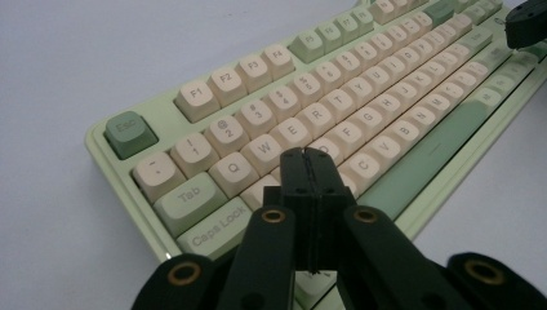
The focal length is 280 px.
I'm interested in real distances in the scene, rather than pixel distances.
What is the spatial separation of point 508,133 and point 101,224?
274mm

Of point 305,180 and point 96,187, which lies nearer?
point 305,180

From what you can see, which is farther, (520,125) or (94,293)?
(520,125)

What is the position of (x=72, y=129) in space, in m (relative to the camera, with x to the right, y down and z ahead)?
(-0.125, -0.016, 0.172)

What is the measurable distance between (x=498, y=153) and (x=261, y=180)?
0.572 ft

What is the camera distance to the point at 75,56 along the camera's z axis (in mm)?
209

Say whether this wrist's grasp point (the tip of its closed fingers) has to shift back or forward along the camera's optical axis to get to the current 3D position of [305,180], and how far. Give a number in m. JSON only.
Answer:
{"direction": "back", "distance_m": 0.030}

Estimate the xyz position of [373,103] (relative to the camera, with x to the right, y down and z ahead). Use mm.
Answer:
(60, -31, 167)

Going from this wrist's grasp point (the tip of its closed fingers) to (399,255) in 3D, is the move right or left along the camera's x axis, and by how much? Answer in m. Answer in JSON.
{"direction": "right", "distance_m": 0.016}

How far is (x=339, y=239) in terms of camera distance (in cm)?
7.4

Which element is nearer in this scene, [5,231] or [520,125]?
[5,231]

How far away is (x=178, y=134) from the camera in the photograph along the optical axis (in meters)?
0.14

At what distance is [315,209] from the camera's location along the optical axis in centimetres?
7.7

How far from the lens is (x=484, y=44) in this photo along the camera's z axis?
0.729 ft

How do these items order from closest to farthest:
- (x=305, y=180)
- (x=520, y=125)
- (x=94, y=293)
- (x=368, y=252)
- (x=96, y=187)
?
1. (x=368, y=252)
2. (x=305, y=180)
3. (x=94, y=293)
4. (x=96, y=187)
5. (x=520, y=125)

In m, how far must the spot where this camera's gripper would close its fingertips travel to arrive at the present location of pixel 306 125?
0.05

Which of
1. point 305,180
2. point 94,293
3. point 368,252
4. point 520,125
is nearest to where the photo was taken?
point 368,252

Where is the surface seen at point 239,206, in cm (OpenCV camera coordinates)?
(-1.5, 2.2, 12.2)

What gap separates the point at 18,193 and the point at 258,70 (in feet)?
0.47

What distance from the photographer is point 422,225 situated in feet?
0.45

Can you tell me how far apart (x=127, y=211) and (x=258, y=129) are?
0.235 ft

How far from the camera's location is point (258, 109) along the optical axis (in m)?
0.15

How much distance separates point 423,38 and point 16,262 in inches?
11.18

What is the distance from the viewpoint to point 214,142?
0.450 feet

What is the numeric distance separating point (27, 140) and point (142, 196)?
4.02 inches

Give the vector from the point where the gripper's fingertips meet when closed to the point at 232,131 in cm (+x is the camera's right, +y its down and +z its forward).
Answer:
(-3.0, -1.9, 2.6)

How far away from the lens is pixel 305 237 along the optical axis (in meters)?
0.08
